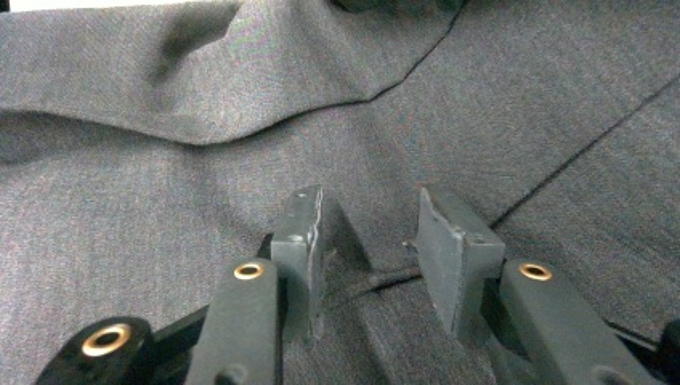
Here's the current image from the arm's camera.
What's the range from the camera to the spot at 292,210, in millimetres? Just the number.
85
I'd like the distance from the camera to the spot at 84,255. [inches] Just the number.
4.8
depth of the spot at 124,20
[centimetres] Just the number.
16.4
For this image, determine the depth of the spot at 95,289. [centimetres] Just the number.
11.5
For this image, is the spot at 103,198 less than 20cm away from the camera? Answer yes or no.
Yes.
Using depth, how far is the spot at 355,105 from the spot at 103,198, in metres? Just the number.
0.110
